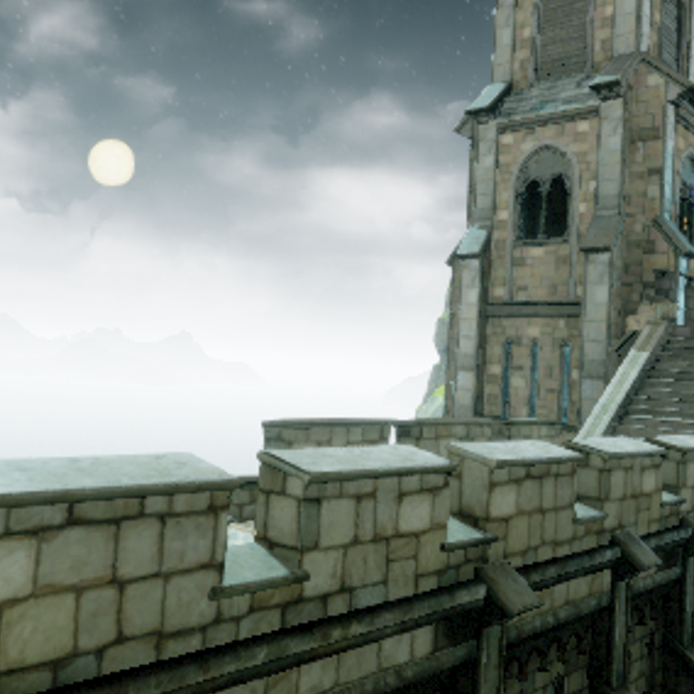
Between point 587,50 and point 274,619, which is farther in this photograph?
point 587,50

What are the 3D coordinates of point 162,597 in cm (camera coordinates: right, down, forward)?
(-131, 174, 544)

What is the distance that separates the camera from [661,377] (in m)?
20.5

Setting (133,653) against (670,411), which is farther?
(670,411)

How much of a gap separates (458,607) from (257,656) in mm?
2903

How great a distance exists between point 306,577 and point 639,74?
22.2m

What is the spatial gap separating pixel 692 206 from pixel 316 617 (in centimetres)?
2327

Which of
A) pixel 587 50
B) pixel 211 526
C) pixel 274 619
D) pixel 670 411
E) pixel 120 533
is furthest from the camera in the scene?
pixel 587 50

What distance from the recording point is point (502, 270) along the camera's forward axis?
1017 inches

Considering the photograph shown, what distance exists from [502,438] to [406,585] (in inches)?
354

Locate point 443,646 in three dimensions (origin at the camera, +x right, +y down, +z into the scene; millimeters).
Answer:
(921, 3008, 8218)

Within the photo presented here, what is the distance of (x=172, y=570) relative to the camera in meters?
5.51

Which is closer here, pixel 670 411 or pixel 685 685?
pixel 685 685

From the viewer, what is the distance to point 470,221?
2770 centimetres

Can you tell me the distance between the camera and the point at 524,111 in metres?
25.6

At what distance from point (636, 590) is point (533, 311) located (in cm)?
1379

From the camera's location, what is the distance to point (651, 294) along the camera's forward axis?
2358 cm

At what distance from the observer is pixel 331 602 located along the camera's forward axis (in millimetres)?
6851

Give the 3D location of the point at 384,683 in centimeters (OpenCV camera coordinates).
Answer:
(30, 307, 743)

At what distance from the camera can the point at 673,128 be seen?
24.1 metres

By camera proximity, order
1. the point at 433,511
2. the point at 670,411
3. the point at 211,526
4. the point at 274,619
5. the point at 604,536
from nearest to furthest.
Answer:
the point at 211,526, the point at 274,619, the point at 433,511, the point at 604,536, the point at 670,411

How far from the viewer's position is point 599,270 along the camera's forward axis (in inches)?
917

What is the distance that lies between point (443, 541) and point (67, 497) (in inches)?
175
